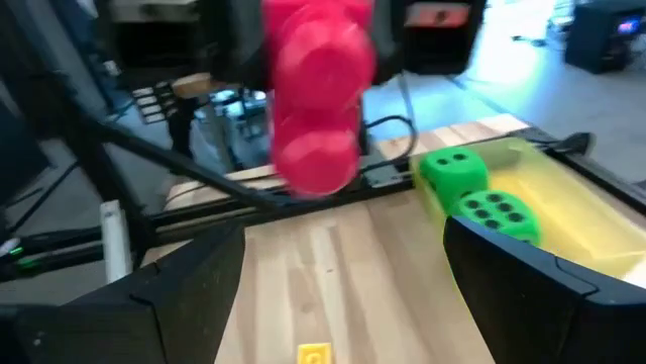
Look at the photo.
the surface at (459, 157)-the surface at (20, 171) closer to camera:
the surface at (459, 157)
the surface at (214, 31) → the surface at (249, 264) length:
40.0 cm
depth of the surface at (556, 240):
43.2 cm
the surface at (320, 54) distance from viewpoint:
8.5 cm
